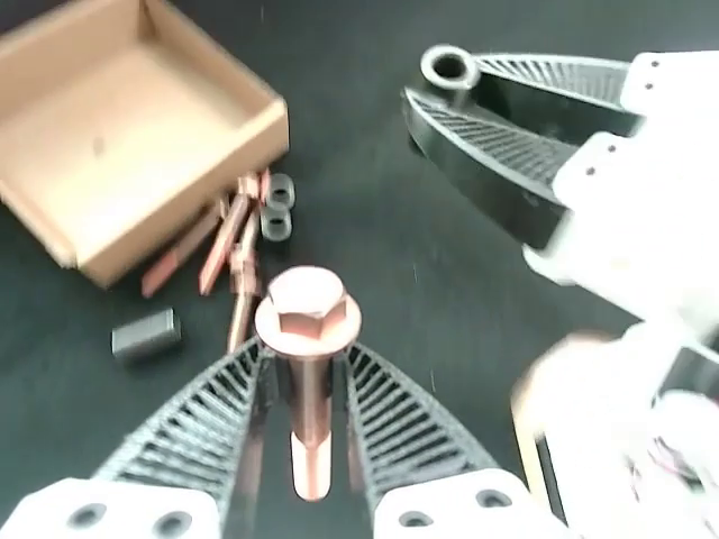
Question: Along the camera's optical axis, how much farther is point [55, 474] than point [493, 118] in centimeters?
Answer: 7.4

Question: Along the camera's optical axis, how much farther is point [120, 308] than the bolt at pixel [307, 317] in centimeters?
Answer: 18.7

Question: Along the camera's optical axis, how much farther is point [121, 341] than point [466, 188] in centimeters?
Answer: 12.6

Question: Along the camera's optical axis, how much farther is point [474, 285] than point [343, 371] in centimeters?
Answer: 22.4

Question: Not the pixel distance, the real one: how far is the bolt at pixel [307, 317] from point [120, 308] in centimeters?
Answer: 22.4

